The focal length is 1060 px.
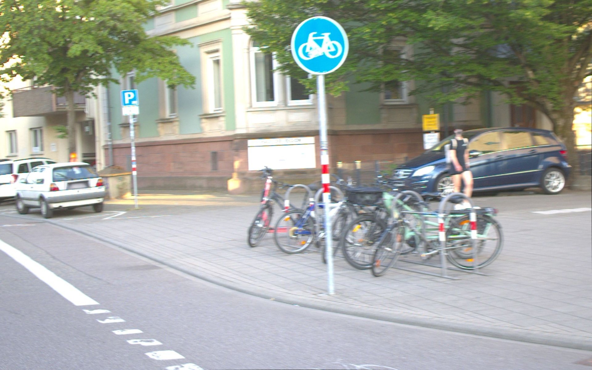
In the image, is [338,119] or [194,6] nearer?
[338,119]

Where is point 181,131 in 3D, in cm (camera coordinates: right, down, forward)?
(-406, -178, 3814)

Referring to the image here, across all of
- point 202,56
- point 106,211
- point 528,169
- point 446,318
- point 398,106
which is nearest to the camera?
point 446,318

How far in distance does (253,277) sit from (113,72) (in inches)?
989

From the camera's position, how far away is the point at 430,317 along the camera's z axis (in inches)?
389

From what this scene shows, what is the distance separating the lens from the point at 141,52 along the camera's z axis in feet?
121

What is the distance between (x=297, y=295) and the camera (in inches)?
465

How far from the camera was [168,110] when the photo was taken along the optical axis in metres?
39.0

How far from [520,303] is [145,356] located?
3885mm

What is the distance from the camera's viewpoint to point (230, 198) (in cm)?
3158

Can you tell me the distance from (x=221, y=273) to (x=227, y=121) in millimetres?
21390

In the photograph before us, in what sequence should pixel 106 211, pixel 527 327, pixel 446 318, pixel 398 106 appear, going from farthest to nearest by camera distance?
pixel 398 106 > pixel 106 211 > pixel 446 318 > pixel 527 327

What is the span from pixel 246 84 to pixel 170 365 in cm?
2435

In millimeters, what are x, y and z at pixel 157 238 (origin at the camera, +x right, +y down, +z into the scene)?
(-2565, 1069, 19869)

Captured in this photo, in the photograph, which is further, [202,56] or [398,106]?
[202,56]

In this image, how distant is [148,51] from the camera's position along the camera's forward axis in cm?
3423

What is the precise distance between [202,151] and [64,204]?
30.8 ft

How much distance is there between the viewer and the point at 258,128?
1266 inches

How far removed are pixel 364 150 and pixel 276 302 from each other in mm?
22088

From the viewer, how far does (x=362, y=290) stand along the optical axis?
38.8 ft

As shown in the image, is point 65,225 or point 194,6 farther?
point 194,6

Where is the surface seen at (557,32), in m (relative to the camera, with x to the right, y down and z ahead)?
(5.94, -3.33, 23.79)

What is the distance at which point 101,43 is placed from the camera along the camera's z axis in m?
30.9
